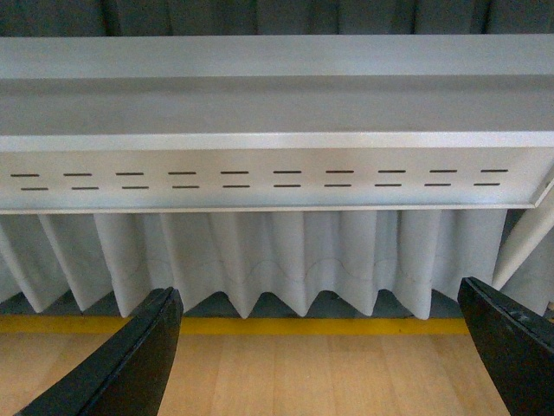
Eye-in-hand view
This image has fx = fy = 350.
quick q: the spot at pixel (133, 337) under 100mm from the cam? Yep
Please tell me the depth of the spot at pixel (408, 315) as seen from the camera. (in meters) 0.795m
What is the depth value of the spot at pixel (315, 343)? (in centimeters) 75.3cm
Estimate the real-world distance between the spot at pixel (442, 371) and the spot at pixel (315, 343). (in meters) 0.260m
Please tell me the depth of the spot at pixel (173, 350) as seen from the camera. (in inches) 3.6in
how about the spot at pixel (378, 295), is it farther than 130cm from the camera Nope
